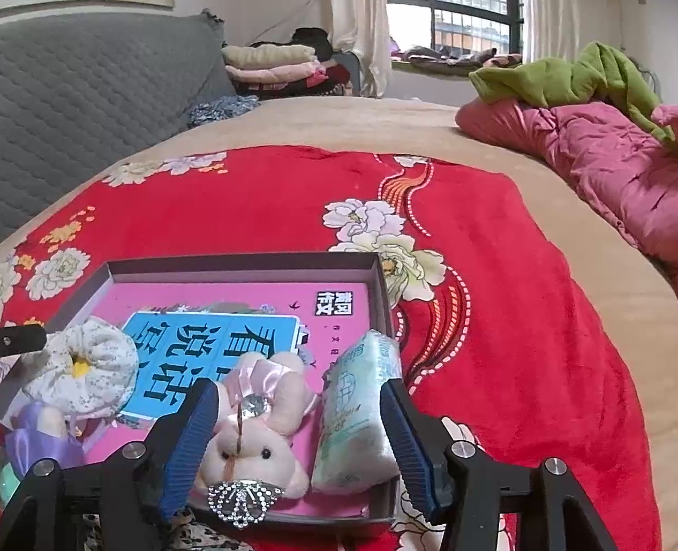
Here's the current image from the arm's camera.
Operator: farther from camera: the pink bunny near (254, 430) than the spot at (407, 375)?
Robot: No
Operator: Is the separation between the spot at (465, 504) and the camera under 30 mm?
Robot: No
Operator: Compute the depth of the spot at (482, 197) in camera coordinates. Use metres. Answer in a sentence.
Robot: The spot at (482, 197) appears at a camera distance of 0.468 m.
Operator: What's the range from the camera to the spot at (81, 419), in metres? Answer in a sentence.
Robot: From the lens, the spot at (81, 419) is about 0.151 m away.
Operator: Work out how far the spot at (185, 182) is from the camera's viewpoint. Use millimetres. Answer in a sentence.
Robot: The distance from the camera to the spot at (185, 182) is 524 mm.
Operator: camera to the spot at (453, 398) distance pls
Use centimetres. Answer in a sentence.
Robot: The estimated depth of the spot at (453, 398) from the camera is 20.8 cm.
